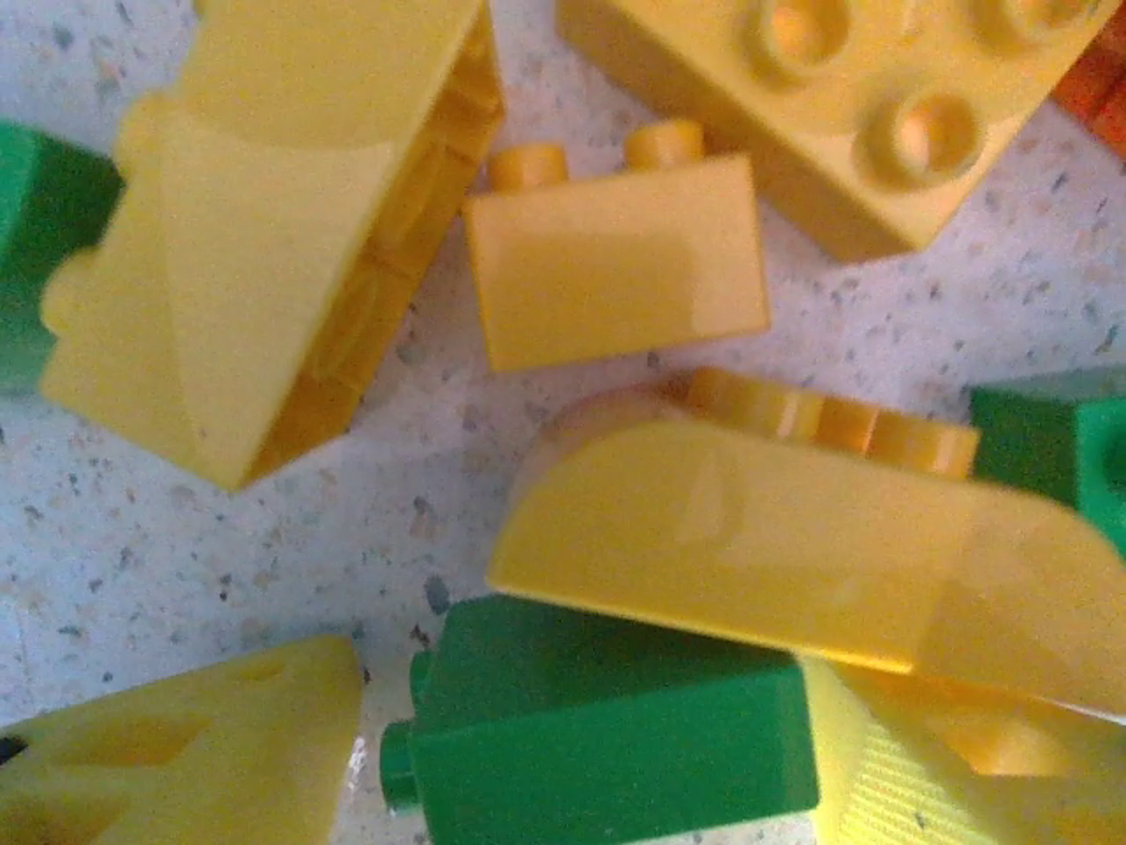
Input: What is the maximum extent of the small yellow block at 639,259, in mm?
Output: 30
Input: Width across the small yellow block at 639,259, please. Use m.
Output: 0.018
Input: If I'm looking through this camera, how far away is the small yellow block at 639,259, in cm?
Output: 7.3
